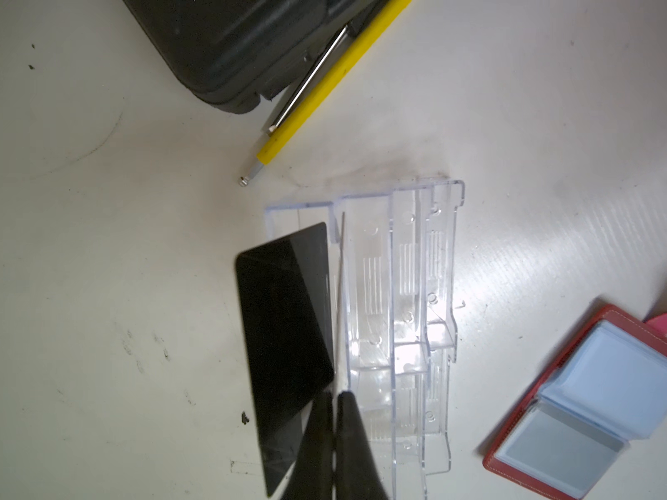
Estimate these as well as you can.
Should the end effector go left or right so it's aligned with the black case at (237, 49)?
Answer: left
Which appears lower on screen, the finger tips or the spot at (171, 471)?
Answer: the spot at (171, 471)
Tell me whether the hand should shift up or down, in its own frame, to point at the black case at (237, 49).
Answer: up
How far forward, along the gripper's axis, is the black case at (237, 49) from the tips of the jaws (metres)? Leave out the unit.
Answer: 0.075
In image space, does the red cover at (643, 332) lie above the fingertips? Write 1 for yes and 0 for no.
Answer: 1
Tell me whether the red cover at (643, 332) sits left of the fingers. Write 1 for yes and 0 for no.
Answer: 0
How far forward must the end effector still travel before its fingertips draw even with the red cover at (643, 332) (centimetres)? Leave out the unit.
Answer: 9.7
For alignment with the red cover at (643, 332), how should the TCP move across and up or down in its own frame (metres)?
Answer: right by 0.231, down by 0.058
